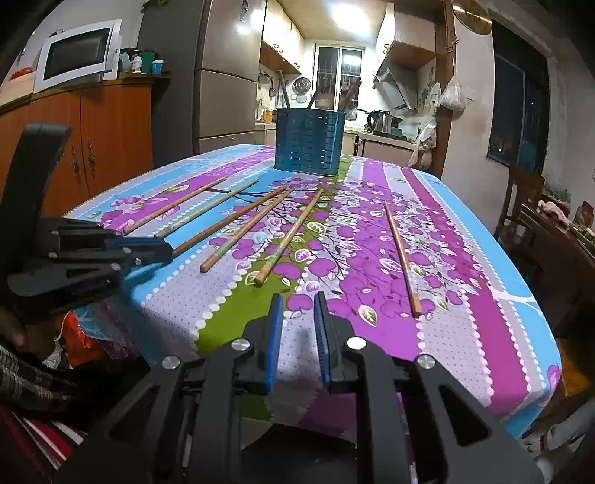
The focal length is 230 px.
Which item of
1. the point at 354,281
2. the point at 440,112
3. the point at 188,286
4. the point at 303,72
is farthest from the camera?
the point at 303,72

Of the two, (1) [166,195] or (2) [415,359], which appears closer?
(2) [415,359]

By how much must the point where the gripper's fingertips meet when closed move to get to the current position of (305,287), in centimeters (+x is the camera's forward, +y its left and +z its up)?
(4.7, -0.4, 0.4)

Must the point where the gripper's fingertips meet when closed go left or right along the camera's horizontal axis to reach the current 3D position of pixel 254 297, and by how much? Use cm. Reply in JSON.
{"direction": "left", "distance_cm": 3.3}

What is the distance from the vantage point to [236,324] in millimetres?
140

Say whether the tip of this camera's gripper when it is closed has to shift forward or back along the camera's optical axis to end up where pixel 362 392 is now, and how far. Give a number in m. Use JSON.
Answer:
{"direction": "back", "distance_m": 0.071}

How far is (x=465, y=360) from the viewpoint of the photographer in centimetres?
11.3

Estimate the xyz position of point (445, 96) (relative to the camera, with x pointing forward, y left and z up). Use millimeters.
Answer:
(1010, -957, 977)

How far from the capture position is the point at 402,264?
0.207m

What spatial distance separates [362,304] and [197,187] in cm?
33.8

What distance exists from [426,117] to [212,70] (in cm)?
173.1

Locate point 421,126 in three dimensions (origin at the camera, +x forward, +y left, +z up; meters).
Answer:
(1.689, -1.143, 1.113)

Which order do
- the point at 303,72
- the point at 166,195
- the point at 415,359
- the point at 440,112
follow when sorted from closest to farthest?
the point at 415,359
the point at 166,195
the point at 440,112
the point at 303,72

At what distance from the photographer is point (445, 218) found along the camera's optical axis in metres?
0.334

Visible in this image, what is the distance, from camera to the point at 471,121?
105.8 centimetres

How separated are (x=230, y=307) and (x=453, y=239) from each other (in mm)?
296

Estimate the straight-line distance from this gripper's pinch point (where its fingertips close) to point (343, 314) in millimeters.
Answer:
41

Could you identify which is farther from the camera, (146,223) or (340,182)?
(340,182)

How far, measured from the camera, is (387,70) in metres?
1.732

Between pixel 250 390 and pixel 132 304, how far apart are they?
139 mm

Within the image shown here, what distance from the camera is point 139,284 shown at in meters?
0.157

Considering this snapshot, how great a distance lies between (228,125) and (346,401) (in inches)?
51.02

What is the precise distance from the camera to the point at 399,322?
148 mm

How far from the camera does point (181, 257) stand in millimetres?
196

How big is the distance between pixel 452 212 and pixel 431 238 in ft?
0.560

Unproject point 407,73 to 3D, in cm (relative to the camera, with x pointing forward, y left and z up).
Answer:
(165.7, -113.0, 178.8)

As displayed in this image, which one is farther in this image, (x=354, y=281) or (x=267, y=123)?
(x=267, y=123)
